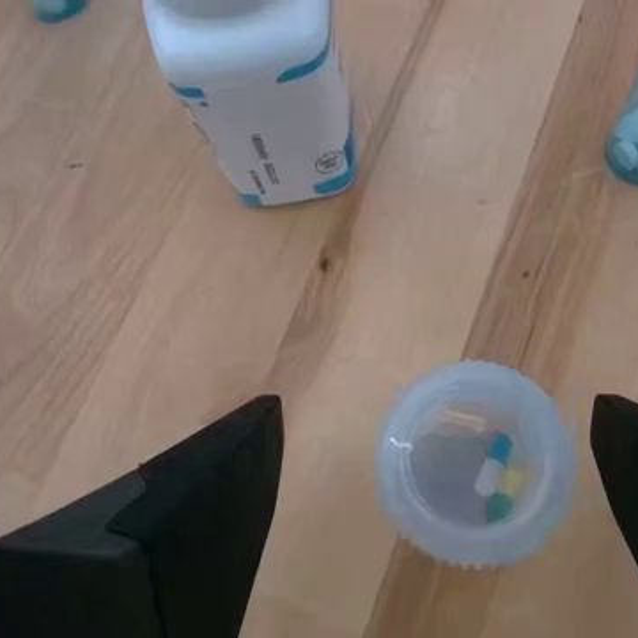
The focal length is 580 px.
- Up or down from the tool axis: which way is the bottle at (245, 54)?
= up
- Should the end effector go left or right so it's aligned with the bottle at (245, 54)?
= left
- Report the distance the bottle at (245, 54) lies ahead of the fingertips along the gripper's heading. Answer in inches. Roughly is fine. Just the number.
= 1
